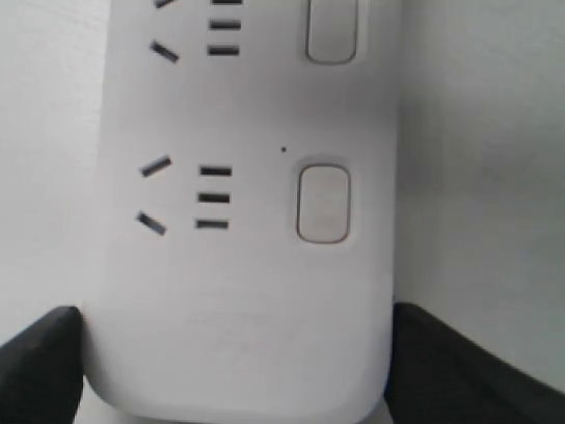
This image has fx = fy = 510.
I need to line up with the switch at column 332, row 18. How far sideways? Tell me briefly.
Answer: From here, 2.2 cm to the right.
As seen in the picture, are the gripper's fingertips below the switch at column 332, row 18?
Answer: Yes.
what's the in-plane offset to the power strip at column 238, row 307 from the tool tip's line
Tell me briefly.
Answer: About 0.0 cm to the right and 1.7 cm up.
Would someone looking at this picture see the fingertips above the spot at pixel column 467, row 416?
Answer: Yes.
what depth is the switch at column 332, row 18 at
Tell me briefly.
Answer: Roughly 12.0 cm from the viewpoint.
